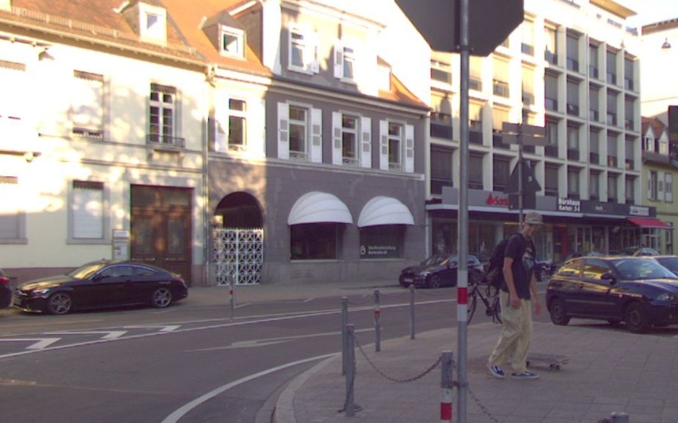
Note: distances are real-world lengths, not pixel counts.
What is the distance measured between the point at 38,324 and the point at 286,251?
43.7ft

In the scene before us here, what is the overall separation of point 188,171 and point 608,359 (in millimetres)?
21448

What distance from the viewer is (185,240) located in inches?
1100

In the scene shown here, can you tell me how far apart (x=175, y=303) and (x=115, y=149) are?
6702mm

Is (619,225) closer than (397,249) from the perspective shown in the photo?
No

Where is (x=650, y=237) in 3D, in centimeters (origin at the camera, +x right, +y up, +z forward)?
(2351, -188, 5286)

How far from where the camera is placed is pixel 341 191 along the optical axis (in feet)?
107

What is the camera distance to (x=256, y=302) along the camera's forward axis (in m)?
24.4

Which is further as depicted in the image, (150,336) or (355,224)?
(355,224)

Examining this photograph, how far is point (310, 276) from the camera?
3134 centimetres

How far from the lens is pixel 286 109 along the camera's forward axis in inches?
1216

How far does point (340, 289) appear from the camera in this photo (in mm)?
29349

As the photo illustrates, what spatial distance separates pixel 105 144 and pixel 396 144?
52.0 ft

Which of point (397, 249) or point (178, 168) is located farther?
point (397, 249)

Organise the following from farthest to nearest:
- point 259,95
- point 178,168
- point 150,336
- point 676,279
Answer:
point 259,95, point 178,168, point 150,336, point 676,279

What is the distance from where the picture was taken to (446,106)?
38.4 meters

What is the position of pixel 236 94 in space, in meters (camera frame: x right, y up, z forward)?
(-3.96, 4.48, 29.43)

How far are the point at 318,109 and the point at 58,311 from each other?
50.6 ft

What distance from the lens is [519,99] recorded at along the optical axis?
42.2m

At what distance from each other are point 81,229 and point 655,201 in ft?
142

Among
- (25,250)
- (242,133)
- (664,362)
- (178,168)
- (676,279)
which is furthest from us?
(242,133)

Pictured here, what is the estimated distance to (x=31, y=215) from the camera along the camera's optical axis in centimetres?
2417

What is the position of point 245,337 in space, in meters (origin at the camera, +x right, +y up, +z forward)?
(-1.74, -2.34, 14.08)
